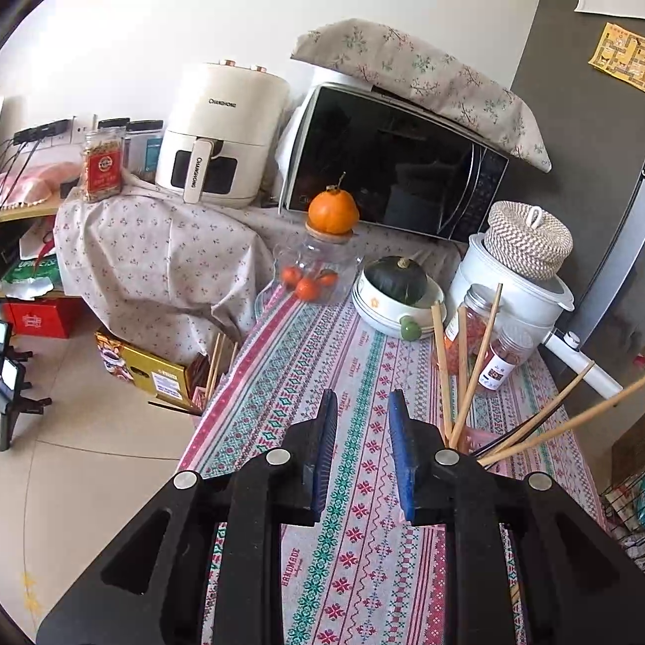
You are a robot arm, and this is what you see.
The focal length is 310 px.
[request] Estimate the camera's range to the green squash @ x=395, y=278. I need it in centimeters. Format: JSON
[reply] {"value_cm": 49.8}
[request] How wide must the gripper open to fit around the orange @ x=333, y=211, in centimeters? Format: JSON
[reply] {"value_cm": 7.9}
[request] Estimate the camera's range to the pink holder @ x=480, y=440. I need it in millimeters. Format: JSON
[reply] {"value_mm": 275}
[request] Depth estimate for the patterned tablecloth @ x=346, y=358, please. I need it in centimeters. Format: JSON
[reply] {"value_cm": 45.2}
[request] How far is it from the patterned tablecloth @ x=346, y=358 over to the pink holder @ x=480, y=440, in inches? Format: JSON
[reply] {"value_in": 9.3}
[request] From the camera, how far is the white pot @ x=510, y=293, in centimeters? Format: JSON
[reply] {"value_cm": 46.2}
